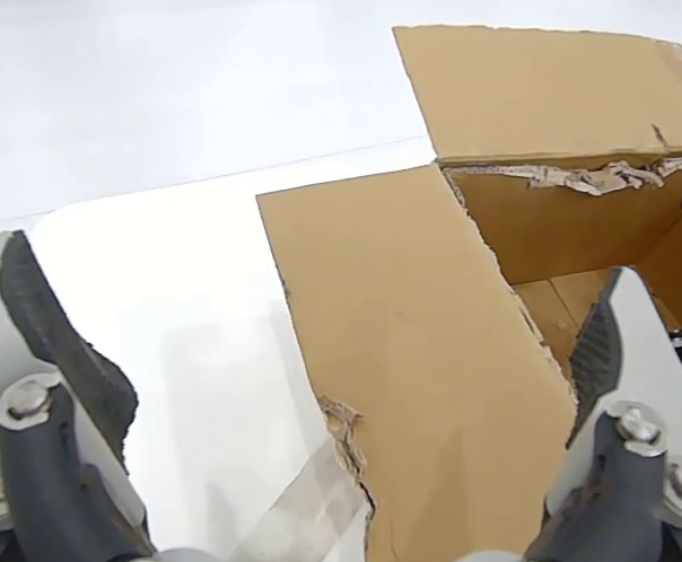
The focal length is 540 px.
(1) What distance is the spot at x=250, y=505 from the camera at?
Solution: approx. 14.1 inches
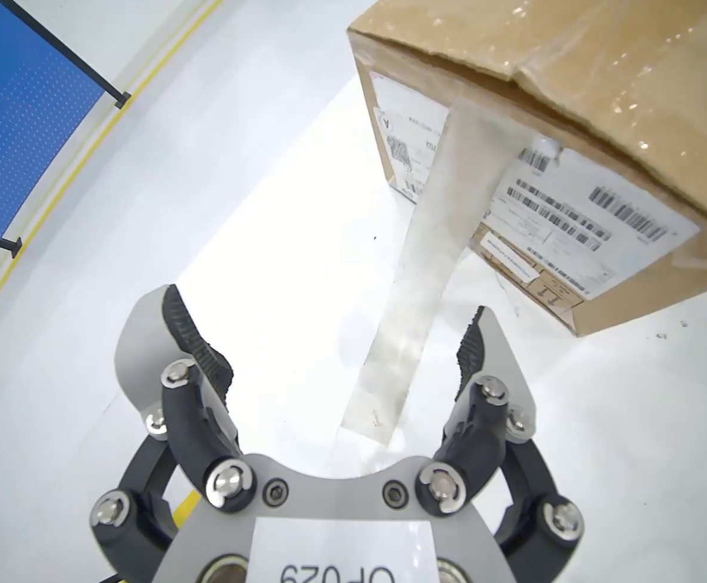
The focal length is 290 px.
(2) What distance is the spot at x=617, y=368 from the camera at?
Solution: approx. 9.0 inches
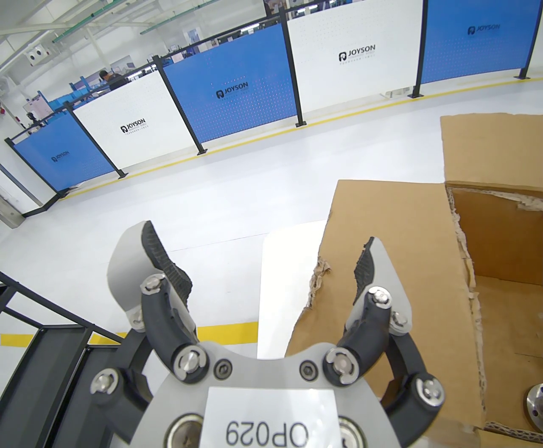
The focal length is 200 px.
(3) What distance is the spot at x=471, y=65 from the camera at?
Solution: approx. 80.2 inches
